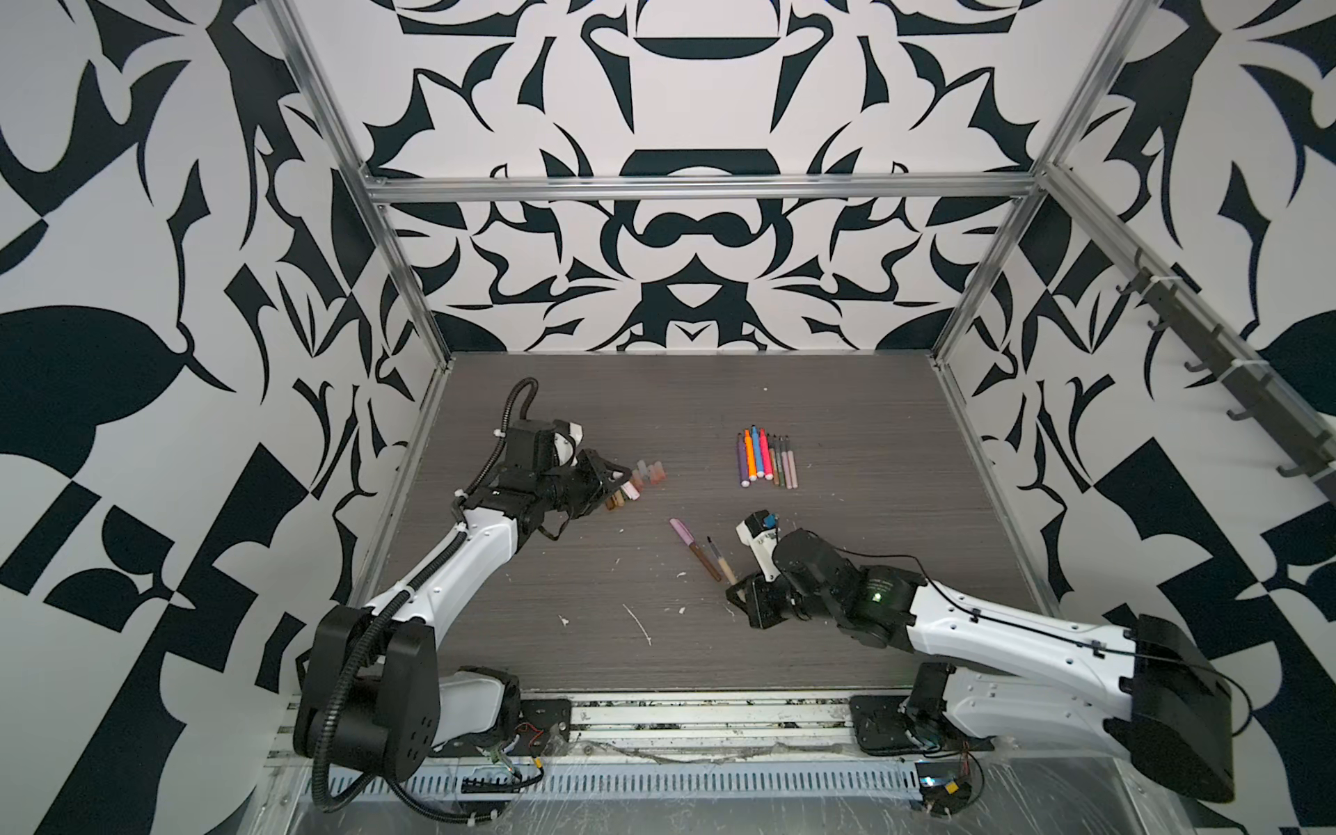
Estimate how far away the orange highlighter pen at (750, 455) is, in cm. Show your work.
Edges: (747, 428), (752, 482)
Actual size ≈ 11.3 cm
Apparent size = √((752 − 747)² + (482 − 428)²) = 54 px
Focal length ≈ 530 px
Depth = focal length × actual size ÷ apparent size = 530 × 11.3 ÷ 54 = 110.9 cm
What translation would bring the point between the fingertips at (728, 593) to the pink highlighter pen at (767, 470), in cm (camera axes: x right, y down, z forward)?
10.0, -15.8, 23.1
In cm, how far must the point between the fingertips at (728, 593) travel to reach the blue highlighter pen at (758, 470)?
29.3
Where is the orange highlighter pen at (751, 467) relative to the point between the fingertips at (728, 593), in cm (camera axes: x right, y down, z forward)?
6.9, -16.1, 23.4
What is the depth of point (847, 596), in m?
0.607
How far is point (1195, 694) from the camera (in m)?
0.451
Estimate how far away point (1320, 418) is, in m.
0.544
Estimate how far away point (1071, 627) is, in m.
0.477
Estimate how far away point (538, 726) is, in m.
0.746
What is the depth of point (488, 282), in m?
1.131
